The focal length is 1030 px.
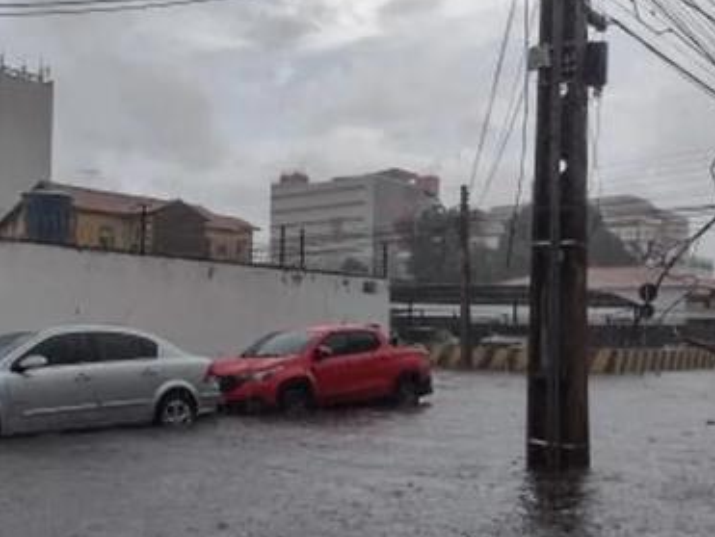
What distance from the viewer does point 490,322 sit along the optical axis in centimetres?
5129

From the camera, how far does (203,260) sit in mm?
22195

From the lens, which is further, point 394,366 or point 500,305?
point 500,305

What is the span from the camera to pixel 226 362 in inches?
678

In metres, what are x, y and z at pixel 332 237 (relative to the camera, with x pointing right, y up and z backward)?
(-1.35, 1.64, -55.17)

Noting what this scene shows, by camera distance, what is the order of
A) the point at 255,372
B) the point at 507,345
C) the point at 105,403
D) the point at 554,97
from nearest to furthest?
the point at 554,97 → the point at 105,403 → the point at 255,372 → the point at 507,345

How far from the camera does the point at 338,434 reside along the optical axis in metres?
14.1

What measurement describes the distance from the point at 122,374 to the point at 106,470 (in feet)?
11.9

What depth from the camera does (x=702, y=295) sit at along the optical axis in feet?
233

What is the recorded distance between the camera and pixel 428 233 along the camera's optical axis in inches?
1952

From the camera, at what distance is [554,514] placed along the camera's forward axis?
8646 millimetres

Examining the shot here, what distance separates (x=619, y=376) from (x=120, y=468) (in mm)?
23969

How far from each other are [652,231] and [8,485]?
6047cm

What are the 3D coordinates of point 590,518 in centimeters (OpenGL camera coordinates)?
(190, -205, -853)

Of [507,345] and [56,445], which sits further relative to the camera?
[507,345]

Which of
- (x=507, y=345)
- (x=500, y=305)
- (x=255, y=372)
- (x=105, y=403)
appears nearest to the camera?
(x=105, y=403)

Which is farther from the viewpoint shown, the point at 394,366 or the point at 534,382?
the point at 394,366

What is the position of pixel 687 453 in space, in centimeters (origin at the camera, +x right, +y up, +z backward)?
(413, -233, -1321)

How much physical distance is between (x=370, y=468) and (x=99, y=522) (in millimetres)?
3869

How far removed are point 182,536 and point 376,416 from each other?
31.1 feet

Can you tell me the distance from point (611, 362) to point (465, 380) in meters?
7.68

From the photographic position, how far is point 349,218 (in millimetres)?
60251

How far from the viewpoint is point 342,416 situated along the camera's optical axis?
54.1 ft
